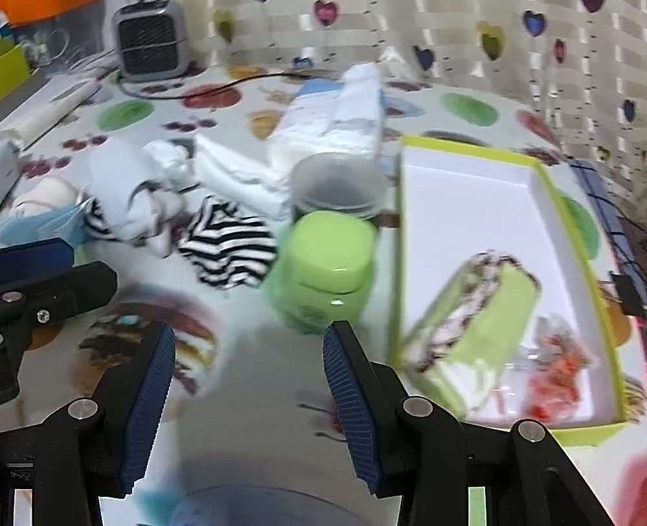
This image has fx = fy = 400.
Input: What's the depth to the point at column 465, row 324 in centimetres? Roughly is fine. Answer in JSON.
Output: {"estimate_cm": 21}
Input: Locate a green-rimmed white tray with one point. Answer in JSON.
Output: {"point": [475, 192]}
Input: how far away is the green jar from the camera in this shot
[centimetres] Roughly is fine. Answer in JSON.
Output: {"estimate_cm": 21}
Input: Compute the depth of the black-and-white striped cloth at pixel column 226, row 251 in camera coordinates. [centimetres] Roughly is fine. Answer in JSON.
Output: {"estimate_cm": 26}
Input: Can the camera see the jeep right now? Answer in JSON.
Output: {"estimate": false}
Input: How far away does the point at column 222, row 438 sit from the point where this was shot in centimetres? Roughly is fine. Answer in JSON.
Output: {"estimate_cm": 20}
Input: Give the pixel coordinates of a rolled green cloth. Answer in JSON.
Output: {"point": [482, 315]}
